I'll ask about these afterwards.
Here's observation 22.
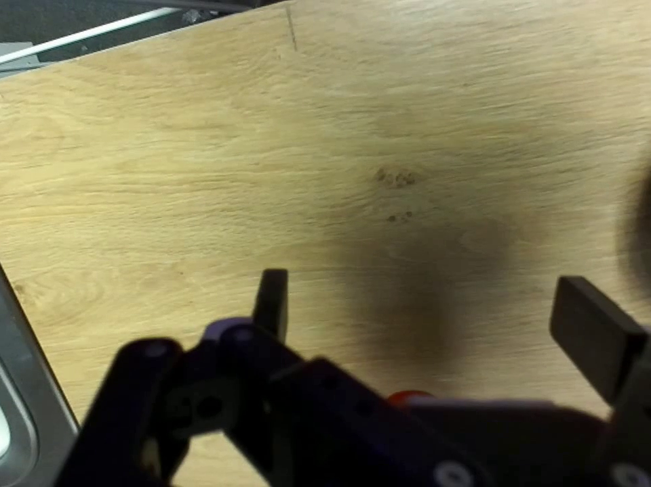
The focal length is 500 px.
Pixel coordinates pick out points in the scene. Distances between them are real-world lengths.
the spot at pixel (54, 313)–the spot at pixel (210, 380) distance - 14.9 inches
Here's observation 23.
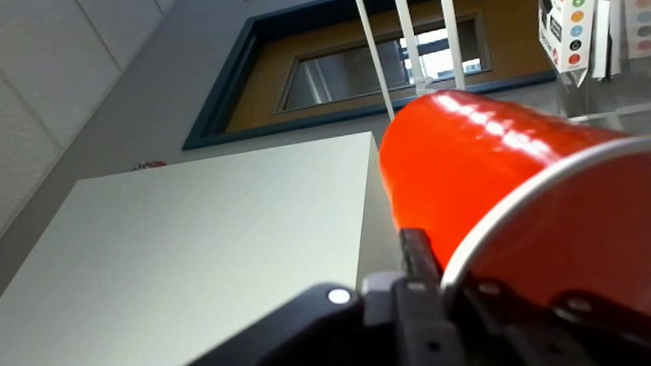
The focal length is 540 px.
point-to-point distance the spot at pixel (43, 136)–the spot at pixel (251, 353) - 126.4 inches
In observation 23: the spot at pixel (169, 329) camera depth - 42.2 inches
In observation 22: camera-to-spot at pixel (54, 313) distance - 16.8 inches
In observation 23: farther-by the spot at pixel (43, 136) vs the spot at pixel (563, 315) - 110.2 inches
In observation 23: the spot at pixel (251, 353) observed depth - 3.9 inches
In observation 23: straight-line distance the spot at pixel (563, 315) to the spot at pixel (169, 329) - 41.7 inches
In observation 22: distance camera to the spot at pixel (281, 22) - 11.9 inches
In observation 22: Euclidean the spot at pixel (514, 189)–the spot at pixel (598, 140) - 2.1 inches
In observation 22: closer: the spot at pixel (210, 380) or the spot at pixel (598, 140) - the spot at pixel (210, 380)
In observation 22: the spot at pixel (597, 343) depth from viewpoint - 5.3 inches
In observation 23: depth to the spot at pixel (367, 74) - 129.2 inches
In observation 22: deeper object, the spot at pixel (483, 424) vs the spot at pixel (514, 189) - the spot at pixel (514, 189)
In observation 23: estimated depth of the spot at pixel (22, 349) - 45.9 inches
